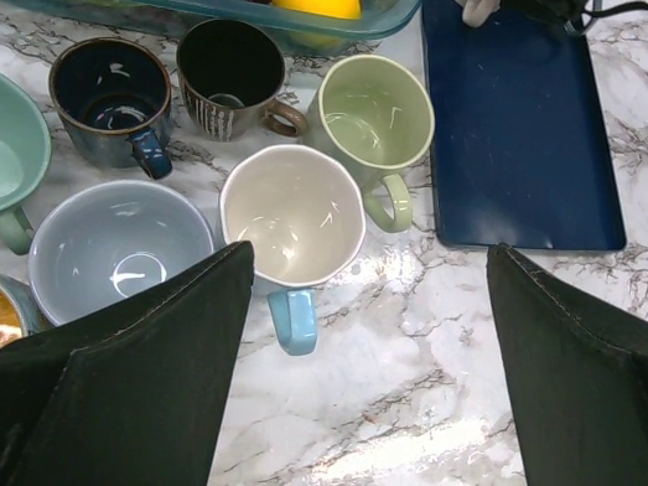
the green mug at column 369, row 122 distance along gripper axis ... 24 cm
